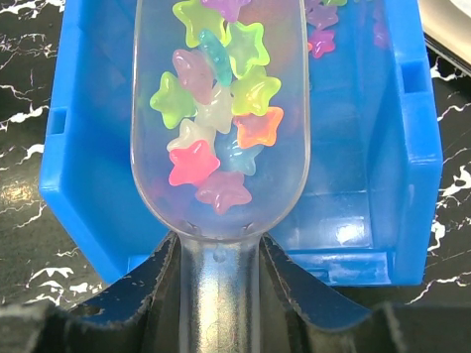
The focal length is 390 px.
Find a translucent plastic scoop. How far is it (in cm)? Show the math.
Pixel: (219, 134)
Endpoints: (137, 184), (303, 184)
Size in pixels = 303 - 137 = 166 px
Actual size ≈ 5.6 cm
Distance = focal length * actual size / size in pixels = 390 * 5.6 / 166 = 13.2 cm
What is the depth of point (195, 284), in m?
0.126
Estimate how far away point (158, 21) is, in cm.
13.5
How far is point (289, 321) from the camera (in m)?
0.068
